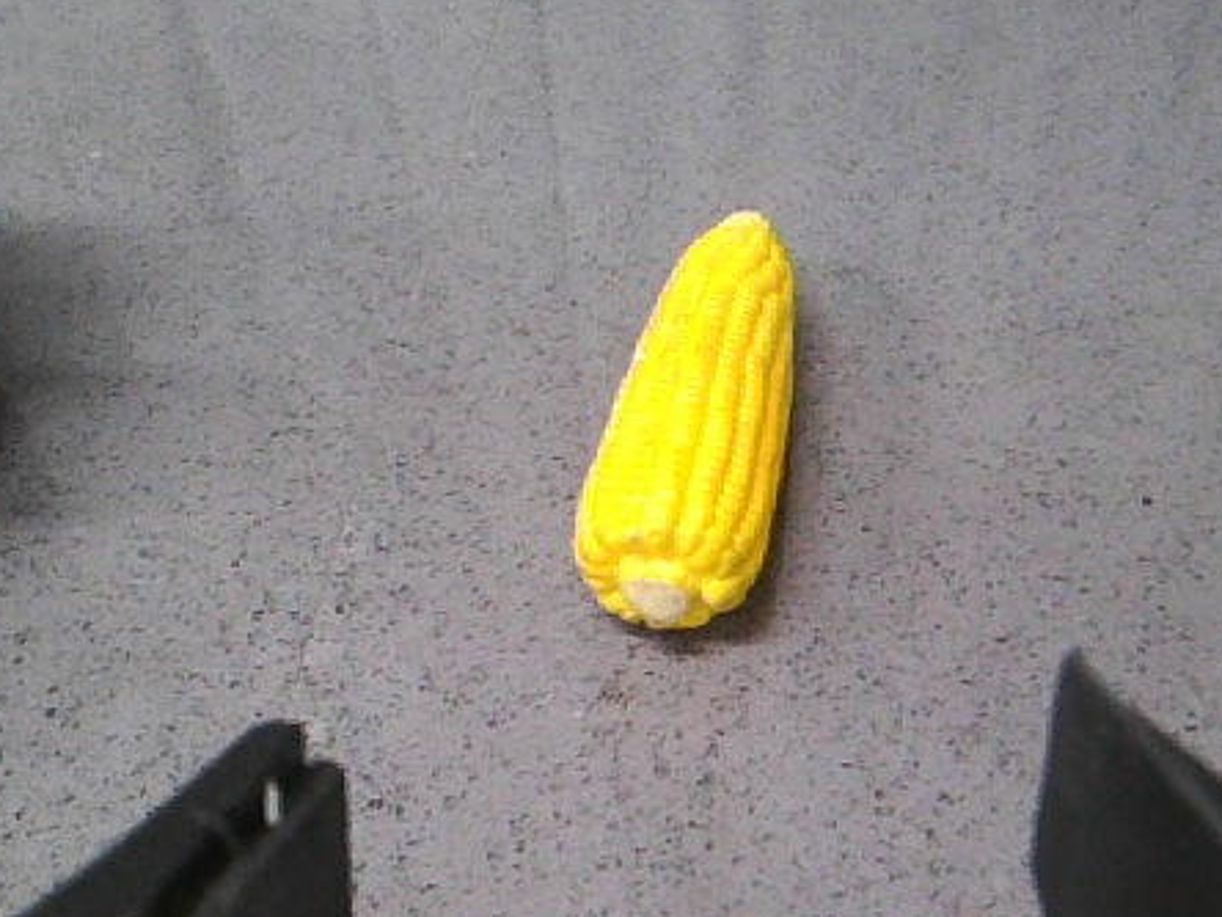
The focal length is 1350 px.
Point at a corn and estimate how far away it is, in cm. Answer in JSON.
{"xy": [686, 466], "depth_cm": 35.2}
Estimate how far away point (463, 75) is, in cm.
63.0
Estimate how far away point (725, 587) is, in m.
0.34
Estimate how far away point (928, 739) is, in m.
0.34
